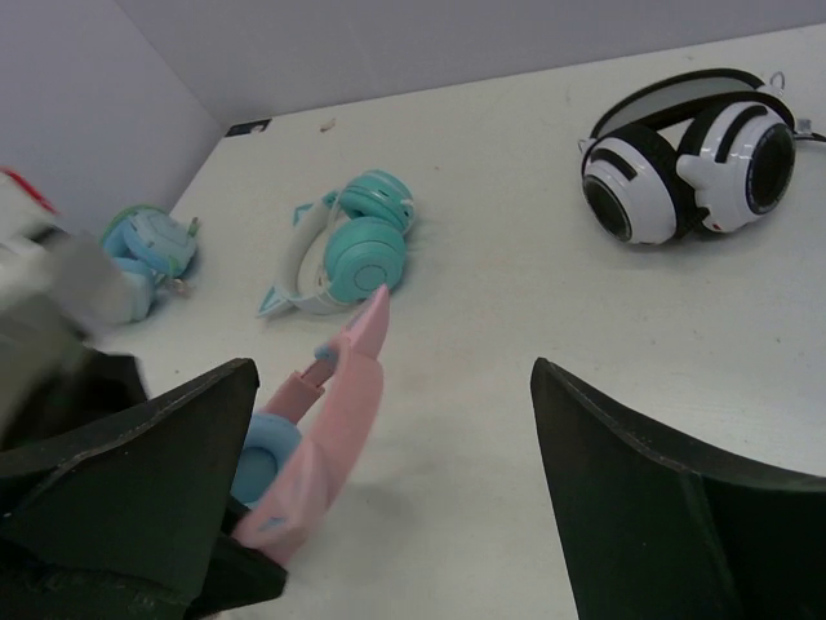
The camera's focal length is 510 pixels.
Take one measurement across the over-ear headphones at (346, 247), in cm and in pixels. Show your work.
True span ~ 16.4 cm
Edge pixels: (322, 313), (376, 170)
Span in pixels = sqrt((376 - 322)**2 + (313 - 170)**2) = 153 px
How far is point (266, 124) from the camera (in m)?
0.894
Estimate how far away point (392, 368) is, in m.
0.488
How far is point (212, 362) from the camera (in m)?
0.606
